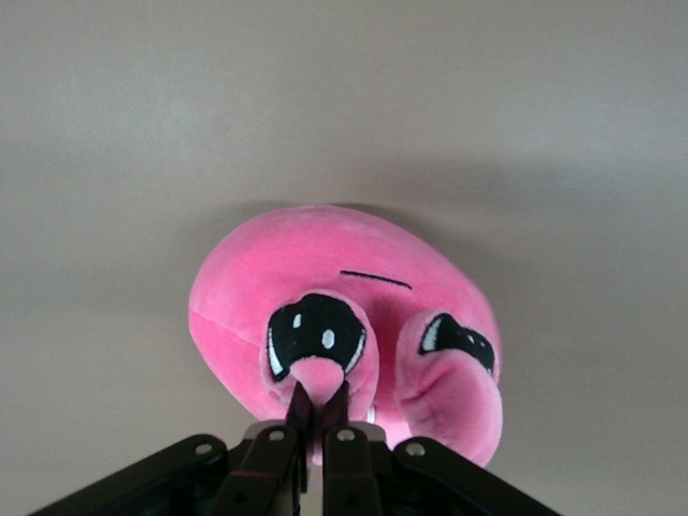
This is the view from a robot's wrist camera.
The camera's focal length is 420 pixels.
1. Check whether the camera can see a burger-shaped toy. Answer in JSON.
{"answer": false}
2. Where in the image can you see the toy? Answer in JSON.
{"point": [334, 269]}
